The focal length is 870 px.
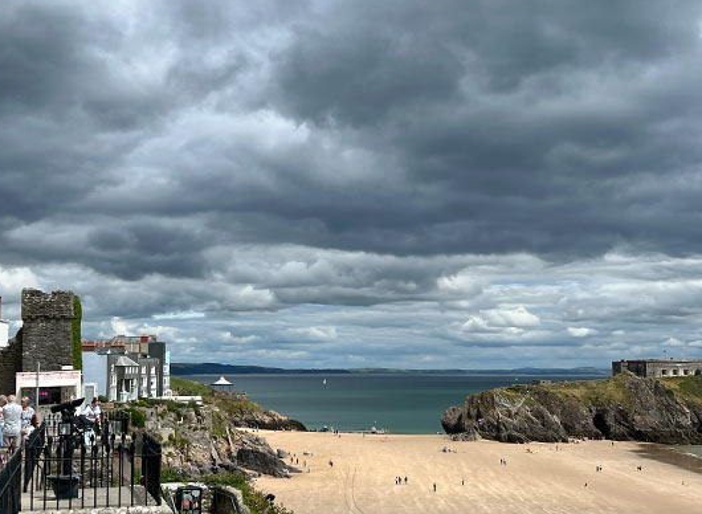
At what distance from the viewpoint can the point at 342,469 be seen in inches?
2712

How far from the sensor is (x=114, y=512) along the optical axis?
450 inches

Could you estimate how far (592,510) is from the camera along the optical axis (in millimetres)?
49482

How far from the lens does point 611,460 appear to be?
80.0m

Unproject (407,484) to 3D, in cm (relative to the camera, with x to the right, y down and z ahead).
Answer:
(380, 1558, 6006)

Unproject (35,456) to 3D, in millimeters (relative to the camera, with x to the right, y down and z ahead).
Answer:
(-4980, 3136, 13501)

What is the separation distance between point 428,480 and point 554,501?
11.8 meters

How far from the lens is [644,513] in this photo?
49.1 m

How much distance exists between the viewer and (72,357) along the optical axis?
1430 inches

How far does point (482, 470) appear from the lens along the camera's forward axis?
6827 cm

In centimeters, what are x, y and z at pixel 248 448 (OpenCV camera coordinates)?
(-793, 1466, 6646)

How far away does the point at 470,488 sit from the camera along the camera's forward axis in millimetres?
58256

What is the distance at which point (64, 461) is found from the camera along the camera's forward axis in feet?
48.4

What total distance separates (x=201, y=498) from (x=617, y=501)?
3446cm

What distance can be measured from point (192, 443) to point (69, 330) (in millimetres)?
18843
